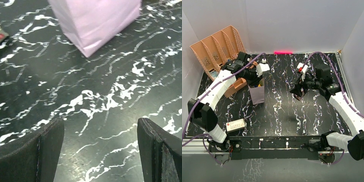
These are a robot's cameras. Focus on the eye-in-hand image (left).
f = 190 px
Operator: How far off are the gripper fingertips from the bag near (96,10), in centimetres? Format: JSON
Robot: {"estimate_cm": 20.1}
